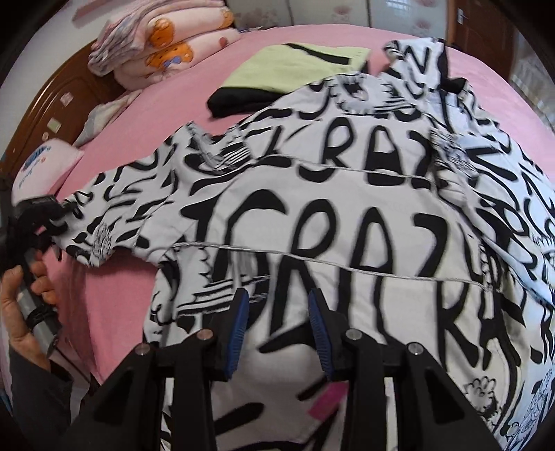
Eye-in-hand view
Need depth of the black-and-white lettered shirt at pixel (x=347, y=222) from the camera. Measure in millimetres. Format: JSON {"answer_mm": 175}
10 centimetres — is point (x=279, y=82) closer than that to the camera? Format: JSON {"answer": false}
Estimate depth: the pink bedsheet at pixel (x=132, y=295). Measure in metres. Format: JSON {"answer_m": 0.186}
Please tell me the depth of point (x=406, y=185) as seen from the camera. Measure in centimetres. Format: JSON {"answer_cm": 17.8}
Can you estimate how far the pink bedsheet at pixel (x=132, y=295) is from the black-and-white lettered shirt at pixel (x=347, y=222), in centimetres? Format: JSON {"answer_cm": 23.2}
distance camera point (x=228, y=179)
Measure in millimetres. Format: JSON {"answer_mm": 214}
